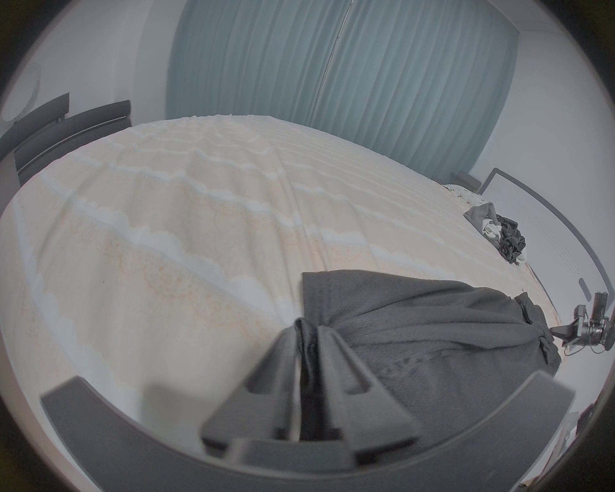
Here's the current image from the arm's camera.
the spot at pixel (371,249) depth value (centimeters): 14.4
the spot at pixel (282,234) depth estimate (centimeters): 12.5
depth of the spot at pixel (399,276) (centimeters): 12.7
